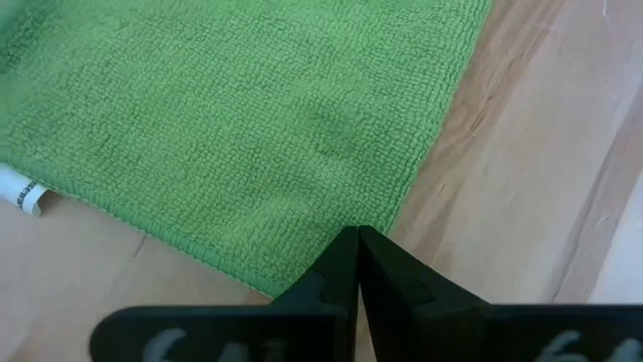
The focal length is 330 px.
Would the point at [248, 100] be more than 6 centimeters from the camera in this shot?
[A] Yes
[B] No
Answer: A
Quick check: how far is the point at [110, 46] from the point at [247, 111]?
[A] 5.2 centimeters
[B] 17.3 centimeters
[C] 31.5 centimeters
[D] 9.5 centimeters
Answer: A
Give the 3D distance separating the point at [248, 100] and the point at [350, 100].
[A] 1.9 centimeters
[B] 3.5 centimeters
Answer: B
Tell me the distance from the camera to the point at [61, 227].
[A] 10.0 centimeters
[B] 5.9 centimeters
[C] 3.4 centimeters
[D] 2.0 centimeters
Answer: A
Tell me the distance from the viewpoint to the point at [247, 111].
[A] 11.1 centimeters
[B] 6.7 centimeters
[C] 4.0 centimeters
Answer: A
